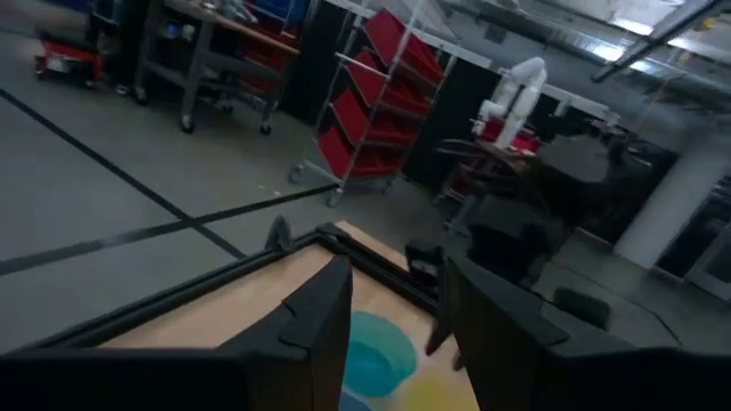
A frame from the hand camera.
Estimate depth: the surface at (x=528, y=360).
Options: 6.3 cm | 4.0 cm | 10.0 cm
6.3 cm
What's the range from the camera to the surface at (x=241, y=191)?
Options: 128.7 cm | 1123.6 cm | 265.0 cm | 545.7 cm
265.0 cm
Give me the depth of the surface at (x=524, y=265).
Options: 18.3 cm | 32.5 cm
32.5 cm
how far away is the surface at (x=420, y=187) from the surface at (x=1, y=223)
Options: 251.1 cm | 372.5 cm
372.5 cm
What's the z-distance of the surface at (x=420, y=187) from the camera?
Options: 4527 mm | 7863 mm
4527 mm
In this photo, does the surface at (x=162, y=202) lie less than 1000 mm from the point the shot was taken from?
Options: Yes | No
No
